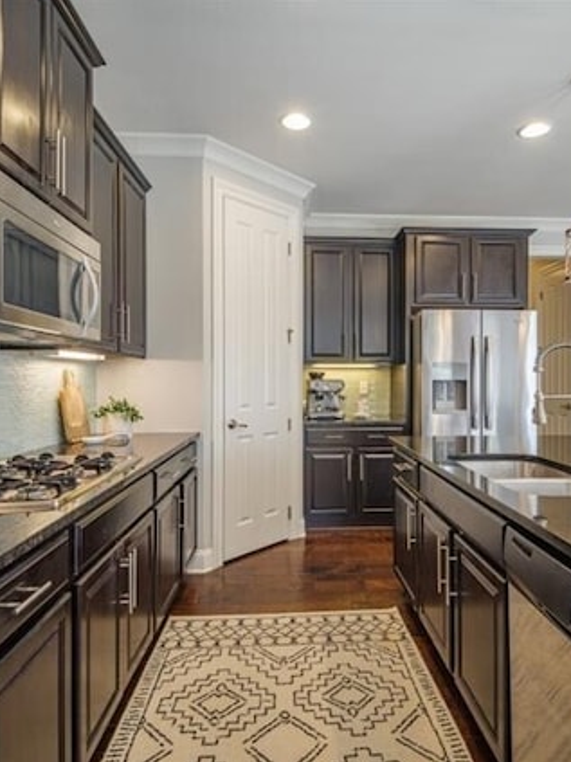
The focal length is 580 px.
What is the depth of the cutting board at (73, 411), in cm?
309.0
